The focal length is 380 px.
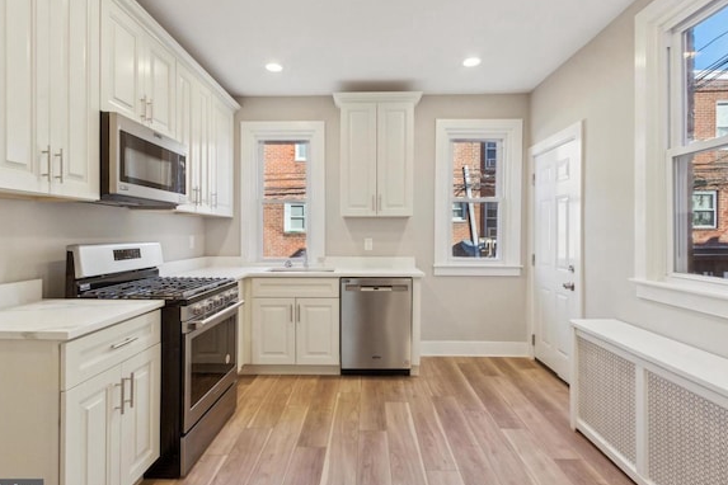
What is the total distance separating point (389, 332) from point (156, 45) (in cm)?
272

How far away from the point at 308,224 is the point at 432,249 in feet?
4.37

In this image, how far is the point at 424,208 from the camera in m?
3.95

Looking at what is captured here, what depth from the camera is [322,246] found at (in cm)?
394

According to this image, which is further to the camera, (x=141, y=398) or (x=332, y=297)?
(x=332, y=297)

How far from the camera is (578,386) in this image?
2.44 m

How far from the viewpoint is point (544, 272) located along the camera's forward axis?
11.9 ft

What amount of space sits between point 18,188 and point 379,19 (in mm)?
2197

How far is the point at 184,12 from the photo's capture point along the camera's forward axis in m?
2.44

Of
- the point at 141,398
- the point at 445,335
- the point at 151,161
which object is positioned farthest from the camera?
the point at 445,335

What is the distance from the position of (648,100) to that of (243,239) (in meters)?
3.50

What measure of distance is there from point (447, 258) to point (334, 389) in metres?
1.75

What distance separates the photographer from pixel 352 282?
3341mm

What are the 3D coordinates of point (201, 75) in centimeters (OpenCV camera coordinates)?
(-129, -133, 300)

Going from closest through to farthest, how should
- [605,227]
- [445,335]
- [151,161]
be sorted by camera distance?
[151,161]
[605,227]
[445,335]

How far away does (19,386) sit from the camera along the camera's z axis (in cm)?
133

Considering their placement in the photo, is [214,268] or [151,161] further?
[214,268]

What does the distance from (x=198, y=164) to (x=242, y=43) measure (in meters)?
0.99

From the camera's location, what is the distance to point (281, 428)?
2.49 metres

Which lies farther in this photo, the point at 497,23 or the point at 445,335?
the point at 445,335

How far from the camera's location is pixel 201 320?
6.93ft

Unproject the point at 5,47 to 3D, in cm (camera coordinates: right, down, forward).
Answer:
(-134, -73, 141)

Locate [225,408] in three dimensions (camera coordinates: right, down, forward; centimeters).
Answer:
(-91, 108, 250)
